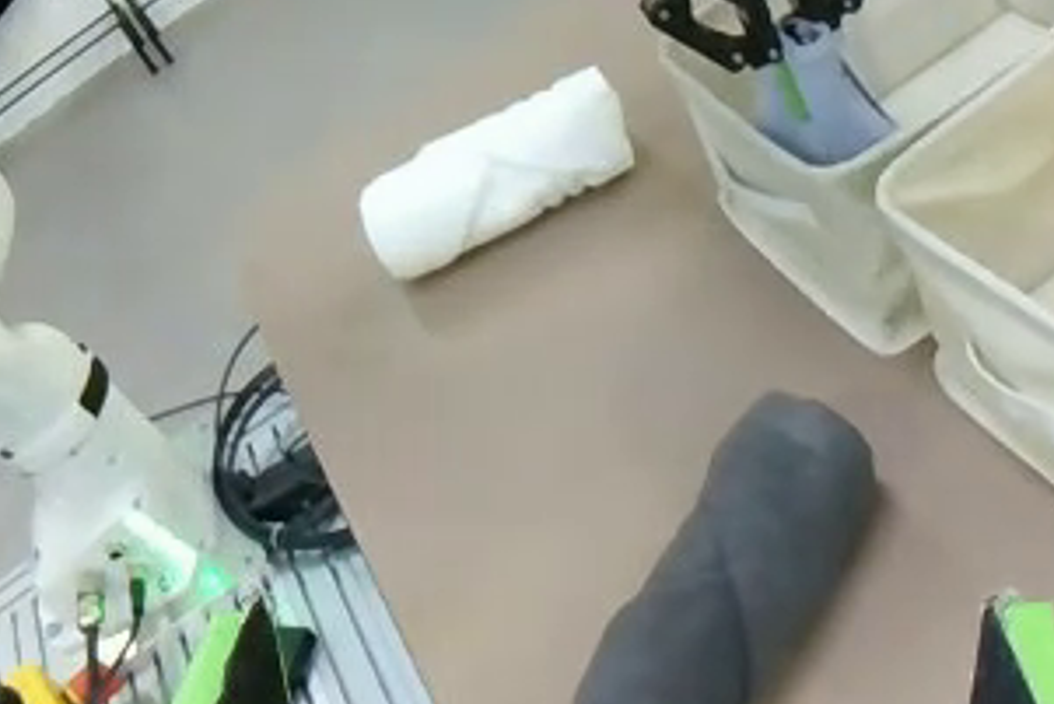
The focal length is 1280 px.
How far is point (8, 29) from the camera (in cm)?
394.5
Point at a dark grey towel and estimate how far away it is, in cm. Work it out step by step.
Location: (726, 593)
Endpoints: (660, 558), (802, 646)
Apparent size = sqrt((802 - 660)**2 + (646 - 558)**2) = 167 px
Physical size ~ 8.1 cm
Distance = focal length * physical size / apparent size = 1280 * 8.1 / 167 = 62.1 cm
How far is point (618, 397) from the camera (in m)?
0.798
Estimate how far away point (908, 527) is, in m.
0.642
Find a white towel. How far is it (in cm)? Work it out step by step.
Location: (502, 169)
Endpoints: (367, 239), (621, 113)
Apparent size = sqrt((621 - 367)**2 + (239 - 113)**2) = 284 px
Physical size ~ 21.1 cm
Distance = focal length * physical size / apparent size = 1280 * 21.1 / 284 = 95.1 cm
